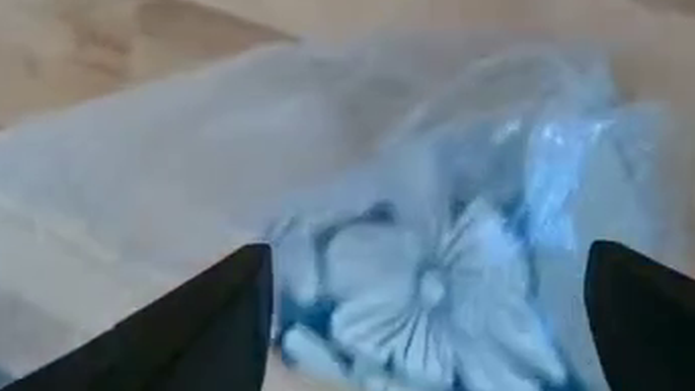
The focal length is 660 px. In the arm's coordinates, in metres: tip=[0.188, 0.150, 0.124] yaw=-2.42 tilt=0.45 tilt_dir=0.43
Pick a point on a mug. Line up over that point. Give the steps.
Mug: at (428, 300)
Spot straight below the gripper: (562, 142)
Error right in the picture ~ -0.043 m
Error up in the picture ~ -0.061 m
Picture right, in the arm's axes = (cos(yaw), sin(yaw)) = (cos(-2.42), sin(-2.42)) = (-0.751, -0.661)
Picture up, in the arm's axes = (-sin(yaw), cos(yaw)) = (0.661, -0.751)
Move = error right * picture right + error up * picture up = -0.043 * (-0.751, -0.661) + (-0.061) * (0.661, -0.751) = (-0.008, 0.074) m
Goal = tip + move = (0.188, 0.150) + (-0.008, 0.074) = (0.180, 0.224) m
Length of the move = sqrt((-0.008)**2 + 0.074**2) = 0.074 m
Lined up before the move (within 0.02 m)? 0.074 >= 0.02, so no
